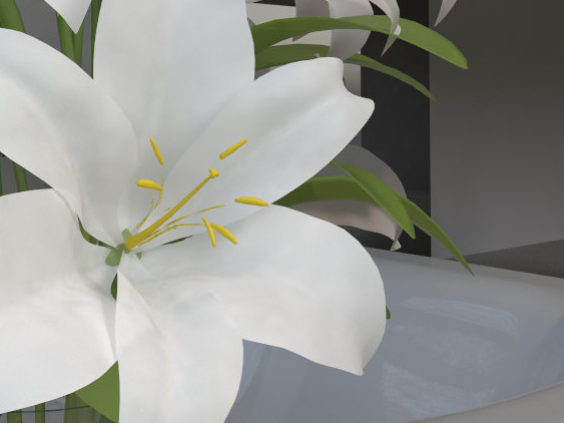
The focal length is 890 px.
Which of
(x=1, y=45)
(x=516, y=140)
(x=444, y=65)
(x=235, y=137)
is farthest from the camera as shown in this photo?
(x=516, y=140)

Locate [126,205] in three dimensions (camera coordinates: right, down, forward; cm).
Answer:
(-7, 0, 41)

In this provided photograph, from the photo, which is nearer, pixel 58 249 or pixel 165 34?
pixel 58 249

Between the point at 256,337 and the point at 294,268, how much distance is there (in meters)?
0.04

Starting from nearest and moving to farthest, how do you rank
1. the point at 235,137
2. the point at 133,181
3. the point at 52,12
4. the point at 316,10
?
the point at 235,137
the point at 133,181
the point at 52,12
the point at 316,10

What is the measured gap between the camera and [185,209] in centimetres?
40

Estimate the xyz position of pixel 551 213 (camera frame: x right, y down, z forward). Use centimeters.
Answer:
(185, 2, 598)

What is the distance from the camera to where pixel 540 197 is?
590cm

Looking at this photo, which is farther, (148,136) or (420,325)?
(420,325)

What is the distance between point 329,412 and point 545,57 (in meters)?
4.25

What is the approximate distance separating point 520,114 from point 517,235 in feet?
2.61

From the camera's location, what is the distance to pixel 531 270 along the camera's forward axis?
194 inches

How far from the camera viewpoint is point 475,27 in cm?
541

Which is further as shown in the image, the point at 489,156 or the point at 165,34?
the point at 489,156

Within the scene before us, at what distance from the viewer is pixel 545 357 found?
5.82 feet

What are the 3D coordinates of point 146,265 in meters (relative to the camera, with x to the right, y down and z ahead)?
(-0.06, 0.02, 0.41)

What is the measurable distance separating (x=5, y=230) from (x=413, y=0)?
197 inches

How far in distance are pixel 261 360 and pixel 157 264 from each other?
7.02ft

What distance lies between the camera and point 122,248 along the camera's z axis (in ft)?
1.34

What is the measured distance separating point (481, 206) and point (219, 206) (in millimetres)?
5354

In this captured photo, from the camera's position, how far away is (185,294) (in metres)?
0.36

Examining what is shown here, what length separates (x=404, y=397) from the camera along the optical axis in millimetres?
2069

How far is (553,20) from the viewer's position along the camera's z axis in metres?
5.86
